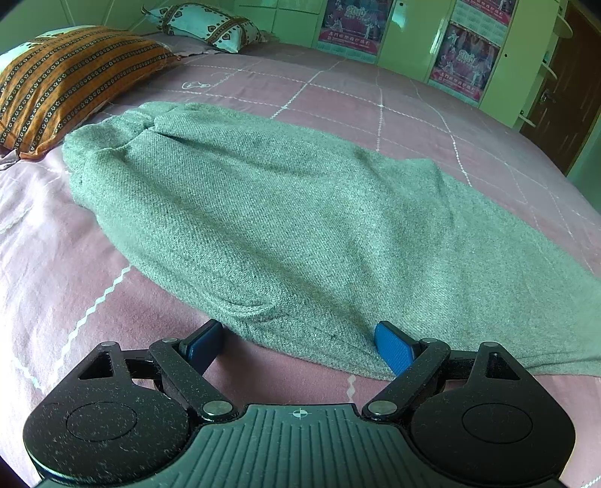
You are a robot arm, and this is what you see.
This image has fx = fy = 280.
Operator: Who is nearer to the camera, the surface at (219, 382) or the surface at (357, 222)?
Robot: the surface at (219, 382)
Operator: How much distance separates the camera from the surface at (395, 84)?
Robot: approx. 0.730 meters
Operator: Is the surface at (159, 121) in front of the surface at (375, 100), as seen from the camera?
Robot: yes
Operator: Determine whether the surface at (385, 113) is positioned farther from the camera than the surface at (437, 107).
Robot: no
